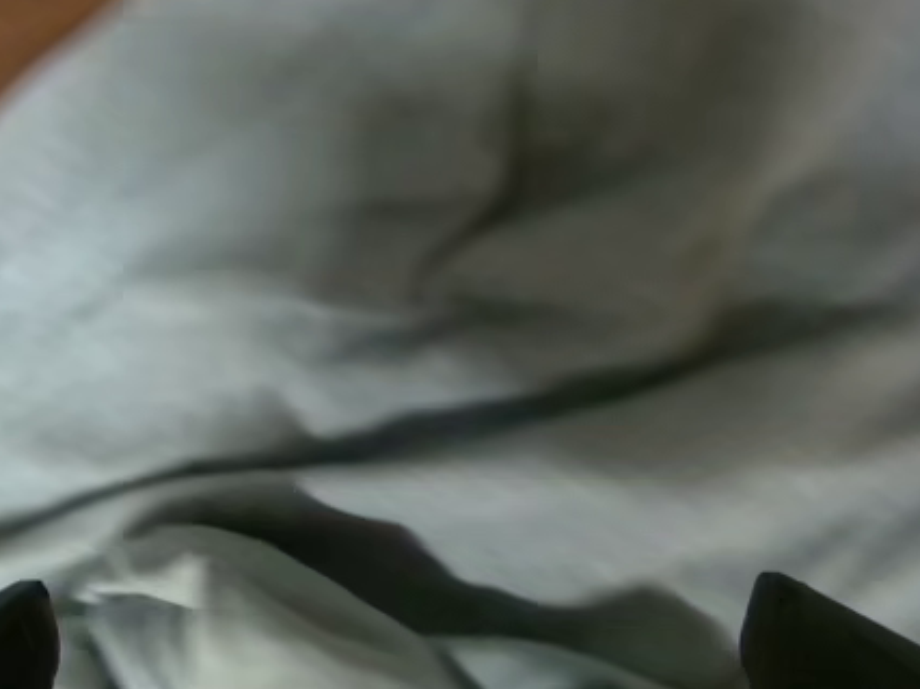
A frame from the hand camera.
[request] how far forward must the claw go to be level with the cloth @ x=579, y=277
Give it in cm. Round it.
[reply] 10 cm
[request] What lateral correction lines the TCP up with the cloth @ x=579, y=277, in cm? Round it.
[reply] 5 cm to the right
